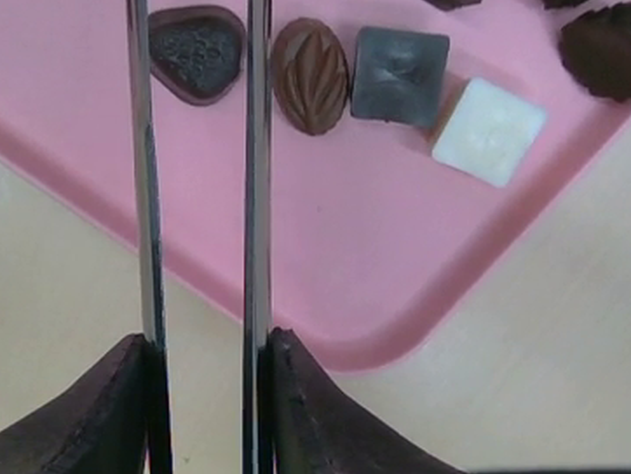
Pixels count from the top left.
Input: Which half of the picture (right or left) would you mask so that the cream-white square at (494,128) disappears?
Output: right
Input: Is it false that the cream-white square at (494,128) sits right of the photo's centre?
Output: no
